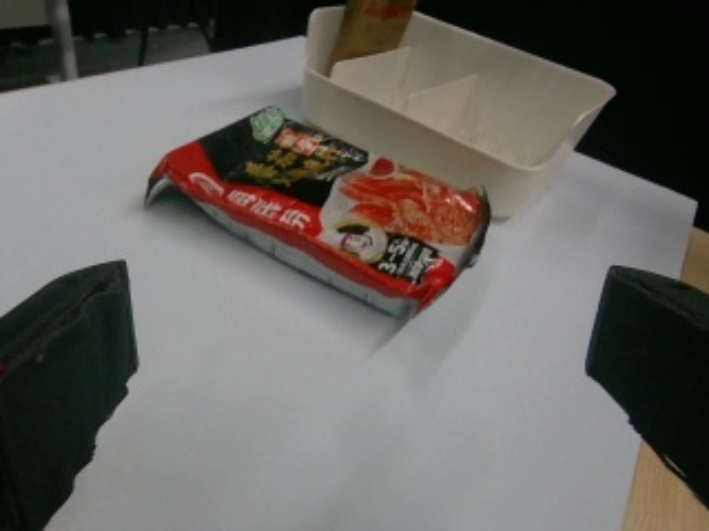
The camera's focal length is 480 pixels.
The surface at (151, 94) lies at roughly 42.4 cm from the camera.
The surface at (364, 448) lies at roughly 21.0 cm from the camera.
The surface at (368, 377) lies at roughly 24.1 cm from the camera.
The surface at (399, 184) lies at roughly 31.9 cm from the camera.
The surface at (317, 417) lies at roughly 21.6 cm from the camera.
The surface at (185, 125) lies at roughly 39.5 cm from the camera.
